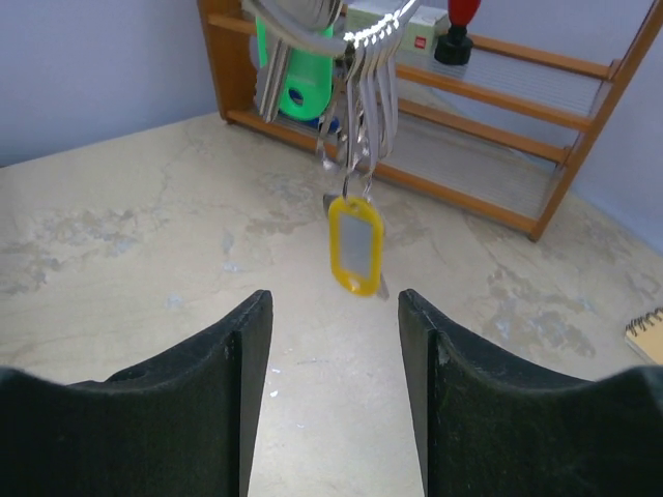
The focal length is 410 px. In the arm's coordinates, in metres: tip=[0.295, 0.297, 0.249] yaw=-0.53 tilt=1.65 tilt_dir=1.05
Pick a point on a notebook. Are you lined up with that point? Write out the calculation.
Notebook: pixel (643, 337)
Spot straight below the gripper: (330, 476)
Error right in the image ≈ 0.308 m
Error up in the image ≈ 0.121 m
Image right, in the arm's axes = (cos(yaw), sin(yaw)) = (cos(-0.53), sin(-0.53)) = (0.863, -0.506)
Image up, in the arm's axes = (-sin(yaw), cos(yaw)) = (0.506, 0.863)
Move = error right · image right + error up · image up = 0.308 · (0.863, -0.506) + 0.121 · (0.506, 0.863) = (0.327, -0.051) m
Goal = tip + move = (0.295, 0.297) + (0.327, -0.051) = (0.622, 0.246) m
Length of the move = √(0.327² + (-0.051)²) = 0.331 m
Lined up (within 0.02 m)? 0.331 ≥ 0.02, so no
